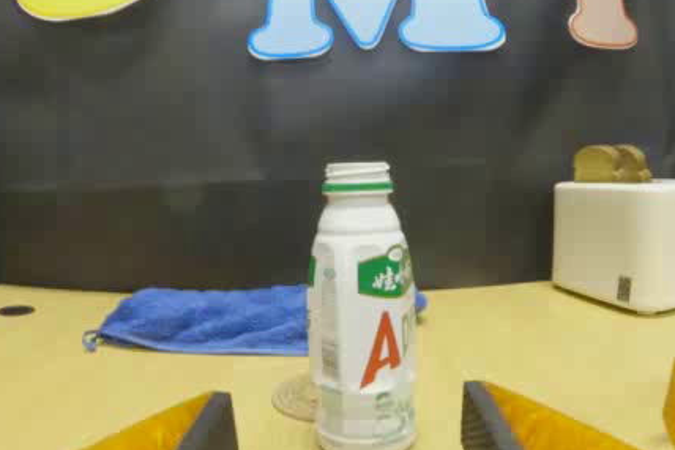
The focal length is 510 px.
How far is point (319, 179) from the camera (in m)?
0.698
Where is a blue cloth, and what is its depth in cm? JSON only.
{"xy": [208, 318], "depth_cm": 51.7}
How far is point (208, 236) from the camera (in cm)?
69.7
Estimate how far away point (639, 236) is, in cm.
51.3
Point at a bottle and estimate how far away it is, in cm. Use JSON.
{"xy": [361, 318], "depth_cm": 26.4}
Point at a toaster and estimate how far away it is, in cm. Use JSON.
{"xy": [633, 242], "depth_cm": 52.2}
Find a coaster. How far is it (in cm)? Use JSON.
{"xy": [294, 398], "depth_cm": 37.3}
